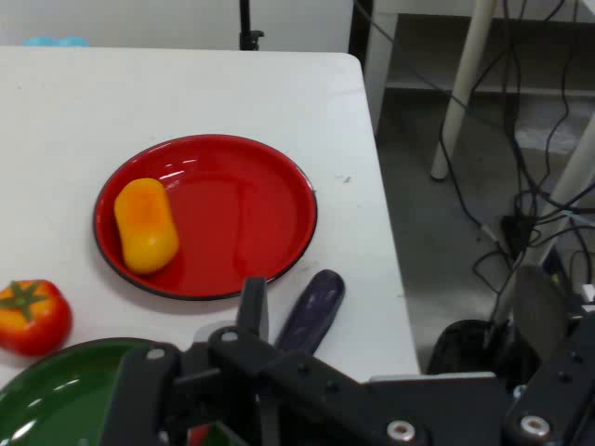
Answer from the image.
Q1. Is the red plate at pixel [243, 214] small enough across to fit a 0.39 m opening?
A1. Yes

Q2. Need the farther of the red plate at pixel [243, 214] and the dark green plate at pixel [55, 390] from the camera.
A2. The red plate is farther.

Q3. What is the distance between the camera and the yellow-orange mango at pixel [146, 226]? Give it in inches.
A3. The yellow-orange mango at pixel [146, 226] sits about 22.7 in away.

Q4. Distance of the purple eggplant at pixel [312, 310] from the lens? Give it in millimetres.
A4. 535 mm, roughly.

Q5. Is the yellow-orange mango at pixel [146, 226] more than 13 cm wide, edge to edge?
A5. No

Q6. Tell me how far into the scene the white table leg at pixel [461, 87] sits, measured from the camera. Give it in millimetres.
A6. 1300 mm from the camera.

